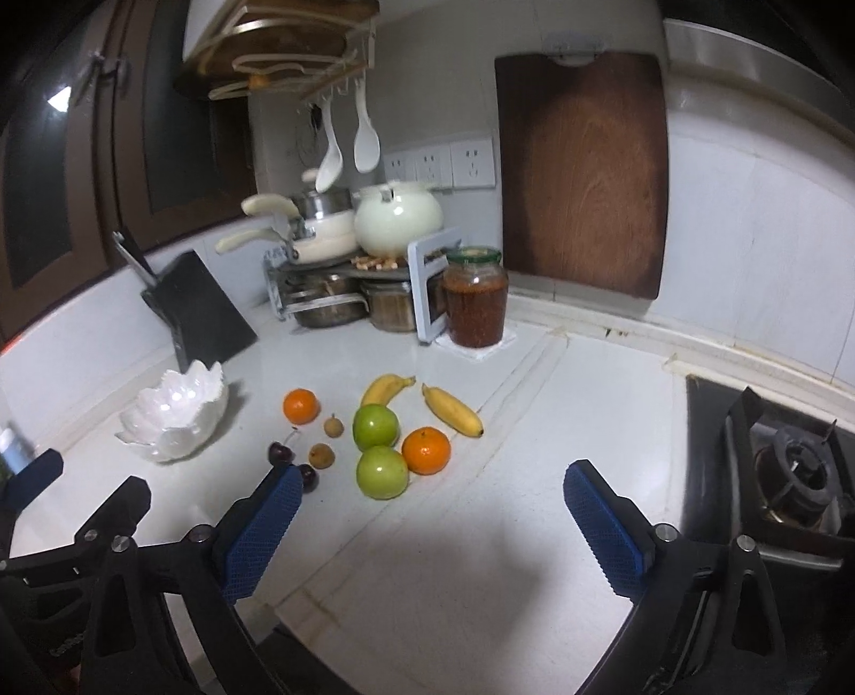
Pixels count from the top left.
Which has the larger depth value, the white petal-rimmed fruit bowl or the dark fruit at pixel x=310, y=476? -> the white petal-rimmed fruit bowl
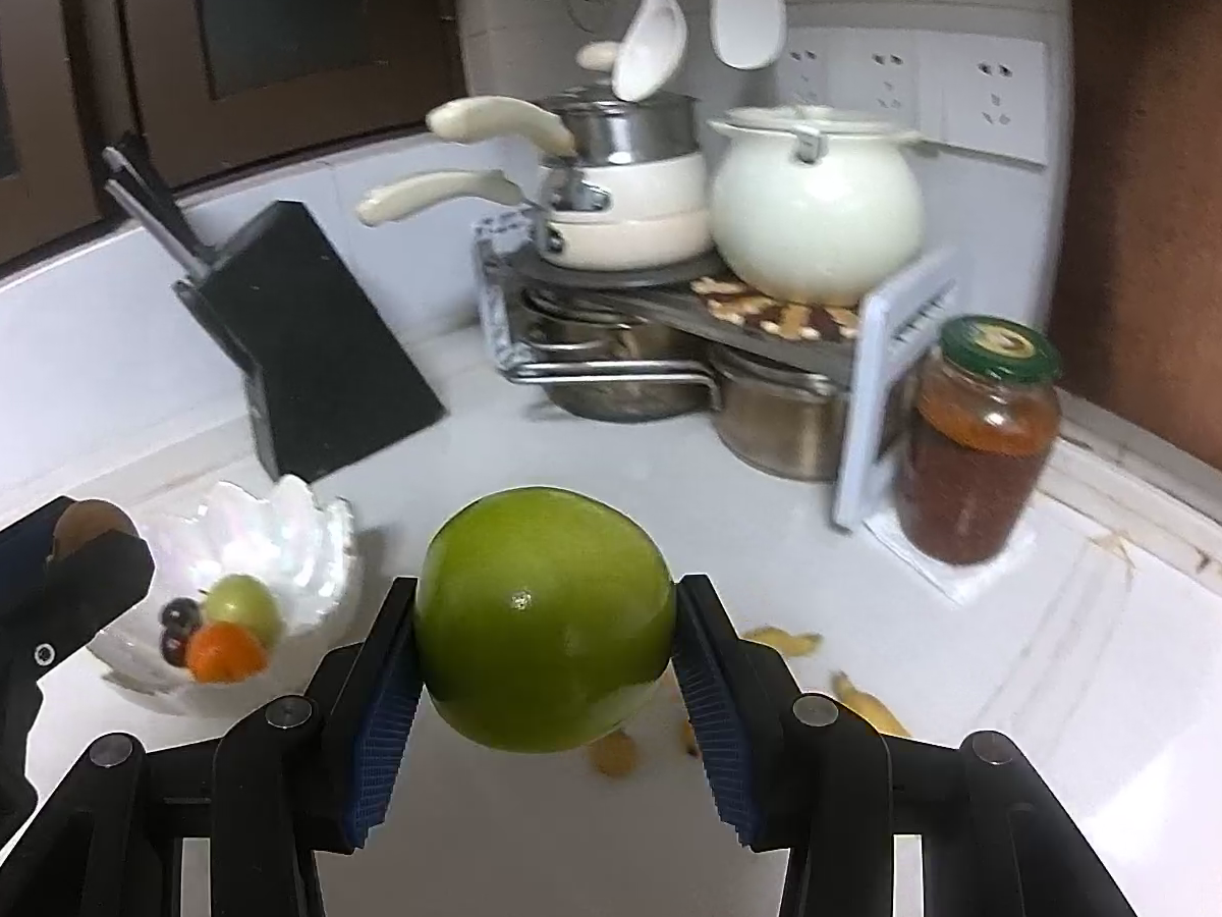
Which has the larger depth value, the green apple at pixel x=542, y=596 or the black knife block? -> the black knife block
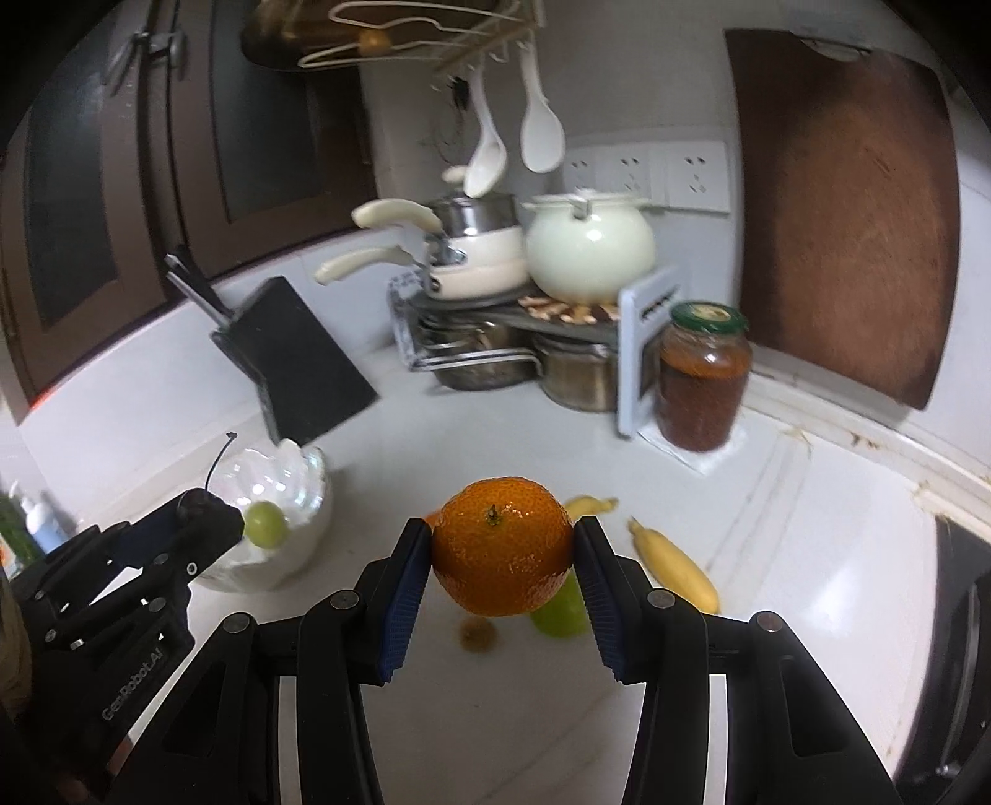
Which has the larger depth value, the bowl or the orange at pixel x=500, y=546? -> the bowl
